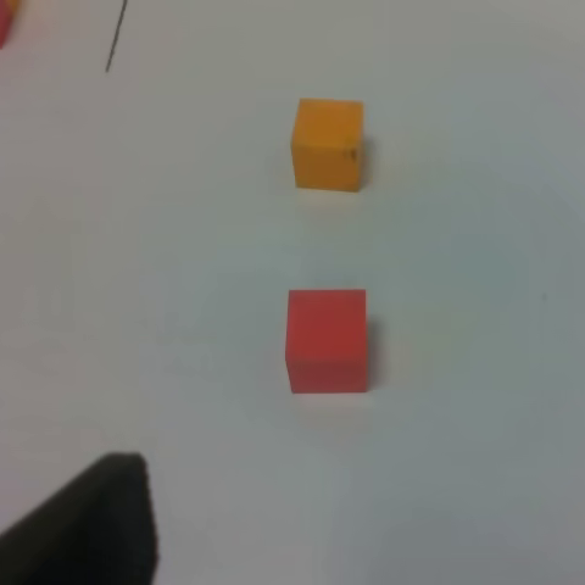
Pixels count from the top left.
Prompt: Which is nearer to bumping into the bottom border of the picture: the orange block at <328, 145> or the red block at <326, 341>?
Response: The red block

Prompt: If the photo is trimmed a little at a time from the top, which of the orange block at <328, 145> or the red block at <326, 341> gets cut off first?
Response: The orange block

